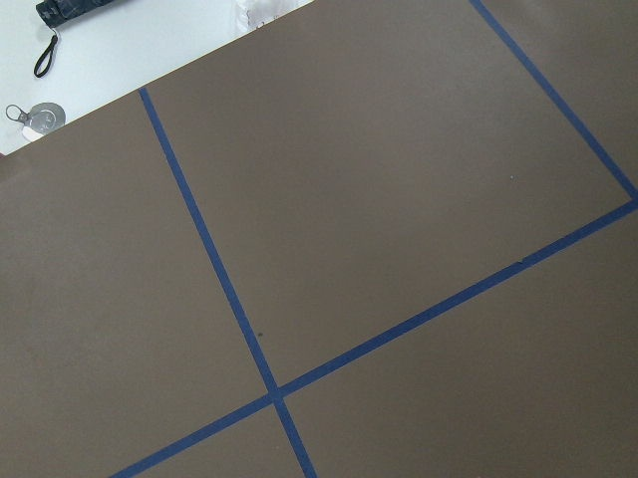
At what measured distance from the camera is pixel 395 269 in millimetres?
465

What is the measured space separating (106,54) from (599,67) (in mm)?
683

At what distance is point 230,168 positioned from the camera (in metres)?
0.521

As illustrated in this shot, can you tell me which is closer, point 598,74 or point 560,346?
point 560,346

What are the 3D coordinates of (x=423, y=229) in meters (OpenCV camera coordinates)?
(0.106, -0.012, 0.473)

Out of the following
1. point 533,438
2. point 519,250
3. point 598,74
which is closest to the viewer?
point 533,438

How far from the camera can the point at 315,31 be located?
1.843ft

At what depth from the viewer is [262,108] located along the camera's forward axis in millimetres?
539

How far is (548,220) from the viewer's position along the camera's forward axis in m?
0.460

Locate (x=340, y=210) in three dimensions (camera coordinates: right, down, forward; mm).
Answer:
(23, -32, 490)

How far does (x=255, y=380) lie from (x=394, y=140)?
0.953 ft

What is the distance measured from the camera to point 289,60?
0.554m

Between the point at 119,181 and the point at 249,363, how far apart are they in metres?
0.262

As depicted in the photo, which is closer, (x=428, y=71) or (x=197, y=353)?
(x=197, y=353)

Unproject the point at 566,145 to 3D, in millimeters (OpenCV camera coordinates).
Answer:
(258, -99, 481)

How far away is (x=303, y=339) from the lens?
1.494 ft

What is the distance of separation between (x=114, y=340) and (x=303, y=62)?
1.238ft

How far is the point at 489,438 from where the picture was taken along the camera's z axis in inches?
16.15

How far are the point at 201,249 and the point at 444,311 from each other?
25.8 cm

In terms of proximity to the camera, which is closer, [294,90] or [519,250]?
[519,250]

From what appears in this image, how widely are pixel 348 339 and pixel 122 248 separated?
0.267 meters

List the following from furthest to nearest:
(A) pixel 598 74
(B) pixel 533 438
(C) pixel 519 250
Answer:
(A) pixel 598 74 > (C) pixel 519 250 > (B) pixel 533 438

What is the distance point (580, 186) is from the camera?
0.466m
